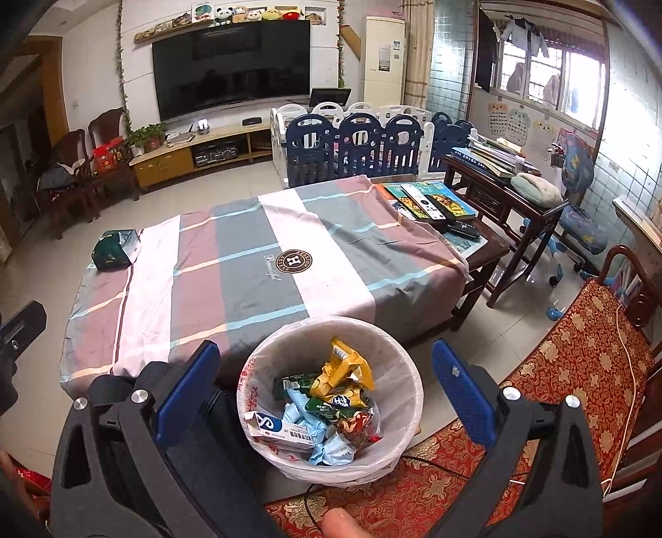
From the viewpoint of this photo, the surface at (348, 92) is 241 cm away.
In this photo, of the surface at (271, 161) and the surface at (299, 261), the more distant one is the surface at (271, 161).
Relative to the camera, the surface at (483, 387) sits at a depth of 7 cm.
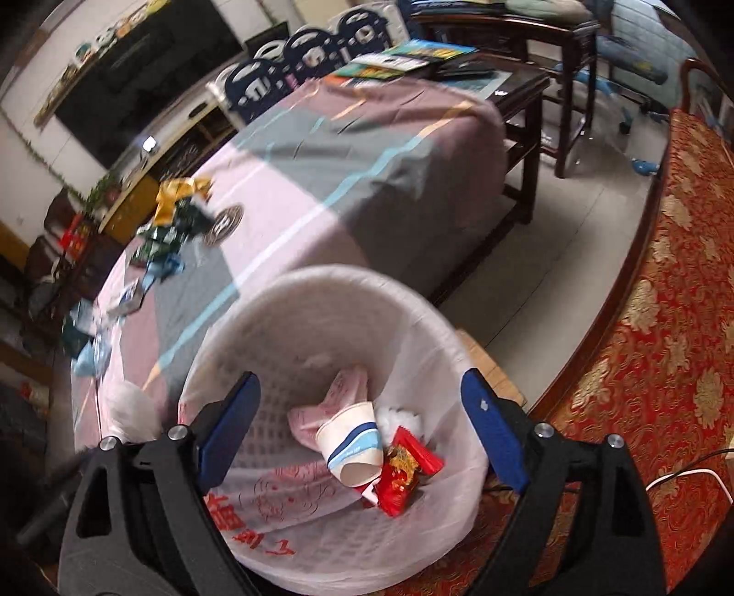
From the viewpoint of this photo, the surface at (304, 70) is 121 cm away.
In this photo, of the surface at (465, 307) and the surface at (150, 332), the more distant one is the surface at (465, 307).
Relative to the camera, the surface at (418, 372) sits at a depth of 23 cm.
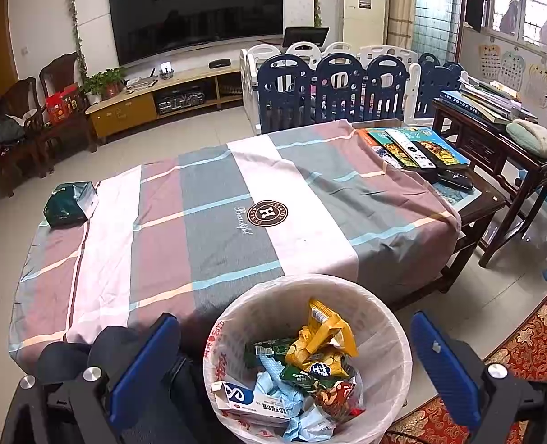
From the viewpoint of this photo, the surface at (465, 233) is 71 cm away.
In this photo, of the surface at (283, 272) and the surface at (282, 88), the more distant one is the surface at (282, 88).
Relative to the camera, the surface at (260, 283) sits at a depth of 43 cm.
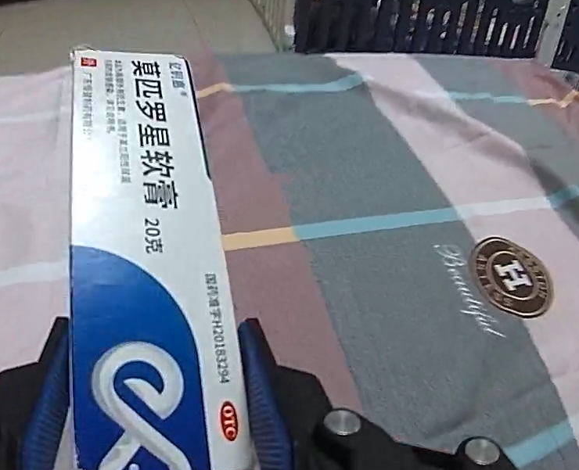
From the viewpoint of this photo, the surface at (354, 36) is 160 cm away.
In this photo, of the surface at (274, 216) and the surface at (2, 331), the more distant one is the surface at (274, 216).
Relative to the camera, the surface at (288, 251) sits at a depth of 35 cm.
